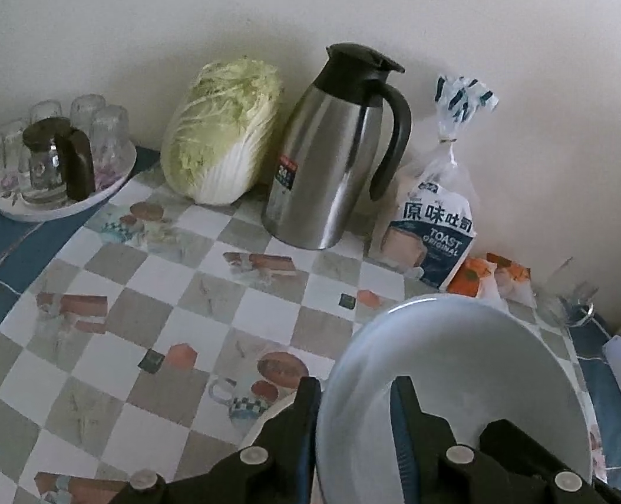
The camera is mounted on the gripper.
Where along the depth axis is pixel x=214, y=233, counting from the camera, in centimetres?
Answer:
48.5 cm
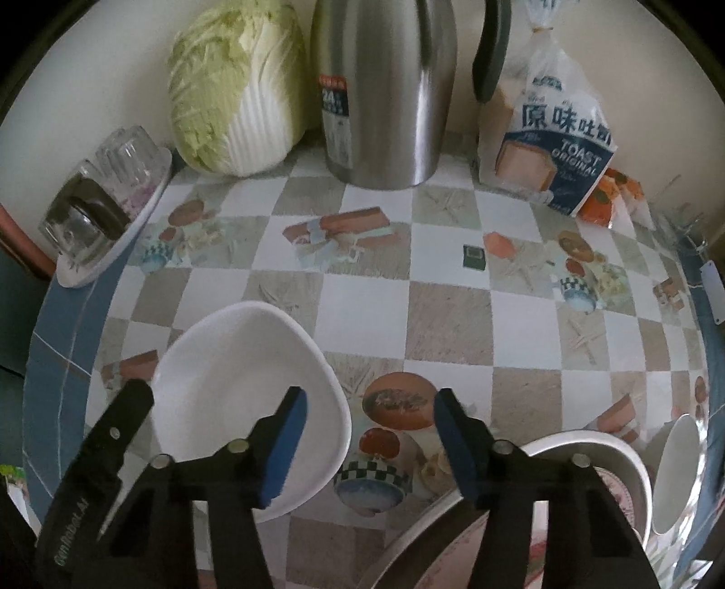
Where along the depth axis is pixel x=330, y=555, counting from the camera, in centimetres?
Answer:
14.1 cm
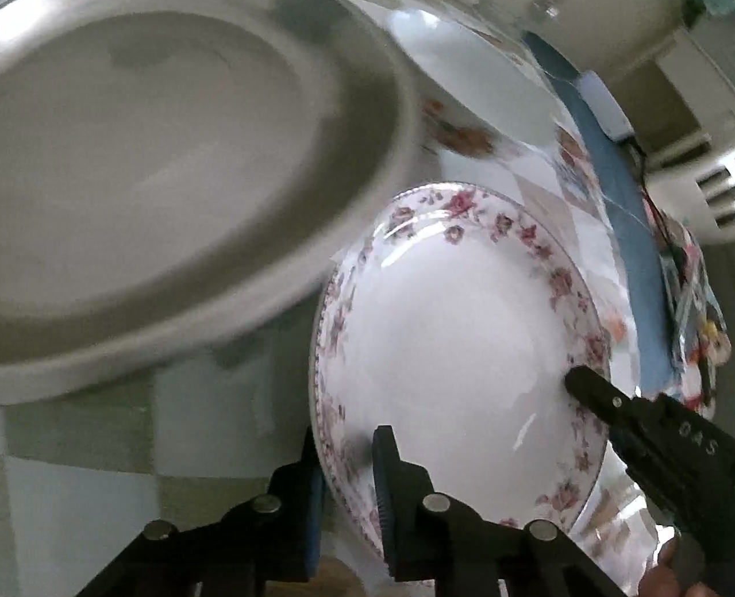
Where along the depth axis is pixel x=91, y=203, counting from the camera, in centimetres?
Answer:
10.5 cm
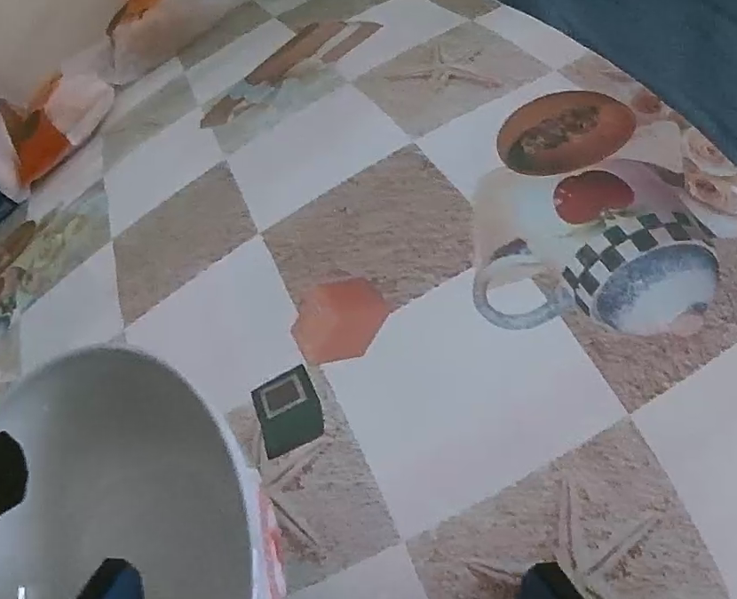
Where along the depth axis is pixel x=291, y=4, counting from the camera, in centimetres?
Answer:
31.9 cm
